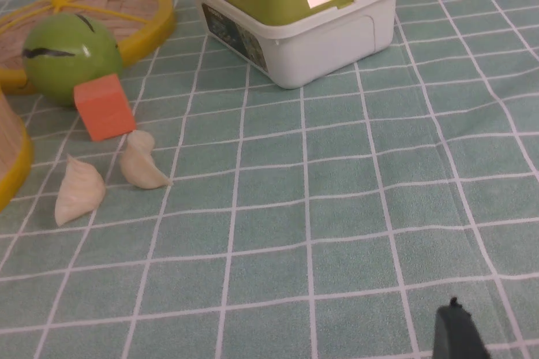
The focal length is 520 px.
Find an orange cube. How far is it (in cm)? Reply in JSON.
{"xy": [104, 107], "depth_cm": 40.2}
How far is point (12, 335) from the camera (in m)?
0.285
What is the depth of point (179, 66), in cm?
49.9
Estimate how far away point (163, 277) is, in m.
0.301
